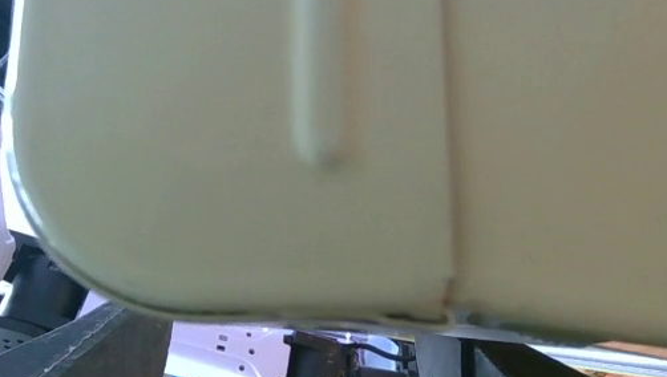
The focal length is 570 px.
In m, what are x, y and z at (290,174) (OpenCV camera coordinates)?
(-0.005, -0.002, 0.066)

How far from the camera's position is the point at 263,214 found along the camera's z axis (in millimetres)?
66

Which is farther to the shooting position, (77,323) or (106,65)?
(77,323)

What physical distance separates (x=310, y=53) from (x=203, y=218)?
23 mm

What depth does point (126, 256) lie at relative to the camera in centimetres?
6.3

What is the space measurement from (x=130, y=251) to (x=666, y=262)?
0.059 metres

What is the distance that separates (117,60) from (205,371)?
1.572 feet

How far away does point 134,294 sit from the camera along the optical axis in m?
0.062

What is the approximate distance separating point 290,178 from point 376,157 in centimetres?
1.0

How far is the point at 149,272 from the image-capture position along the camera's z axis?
0.206 feet

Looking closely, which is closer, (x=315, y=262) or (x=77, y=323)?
(x=315, y=262)

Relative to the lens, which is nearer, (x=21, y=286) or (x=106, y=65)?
(x=106, y=65)

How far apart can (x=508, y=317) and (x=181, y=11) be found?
5.2 cm

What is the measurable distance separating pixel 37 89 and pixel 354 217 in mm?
41

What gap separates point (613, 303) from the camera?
61mm

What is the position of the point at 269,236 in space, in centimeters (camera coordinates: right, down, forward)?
(-0.7, 0.6, 6.5)

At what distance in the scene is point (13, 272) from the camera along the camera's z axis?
1.570 feet

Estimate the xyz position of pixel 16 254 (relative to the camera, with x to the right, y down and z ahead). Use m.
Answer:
(-0.273, 0.057, 0.477)

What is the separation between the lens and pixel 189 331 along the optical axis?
507 mm

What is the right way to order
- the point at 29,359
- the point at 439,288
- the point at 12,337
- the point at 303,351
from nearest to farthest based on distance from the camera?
the point at 439,288 → the point at 29,359 → the point at 12,337 → the point at 303,351

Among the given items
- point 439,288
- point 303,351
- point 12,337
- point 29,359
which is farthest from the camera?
point 303,351

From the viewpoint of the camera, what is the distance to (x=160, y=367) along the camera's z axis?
0.132 metres

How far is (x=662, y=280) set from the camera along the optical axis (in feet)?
0.200
